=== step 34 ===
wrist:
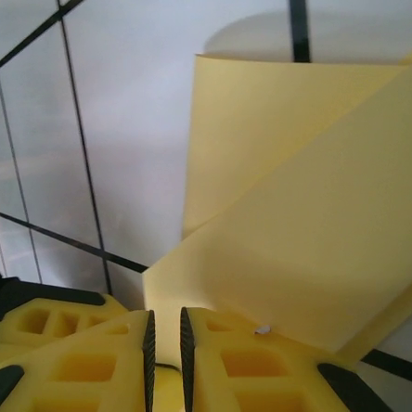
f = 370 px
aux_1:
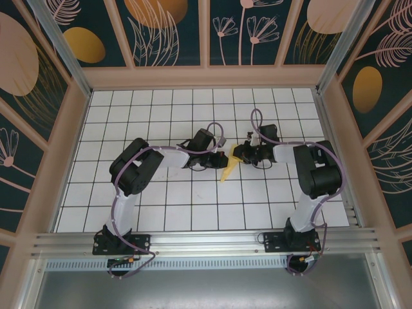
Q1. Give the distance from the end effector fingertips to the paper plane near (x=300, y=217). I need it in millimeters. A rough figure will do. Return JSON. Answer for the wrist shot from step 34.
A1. {"value_mm": 44}

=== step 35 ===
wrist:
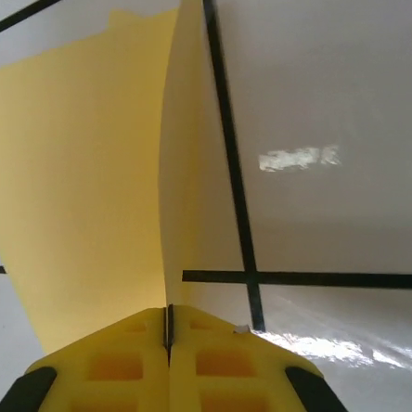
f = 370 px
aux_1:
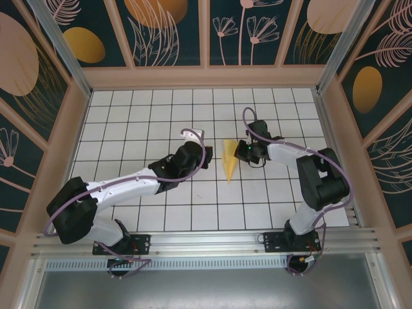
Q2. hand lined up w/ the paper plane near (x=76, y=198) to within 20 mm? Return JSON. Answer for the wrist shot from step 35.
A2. {"value": false}

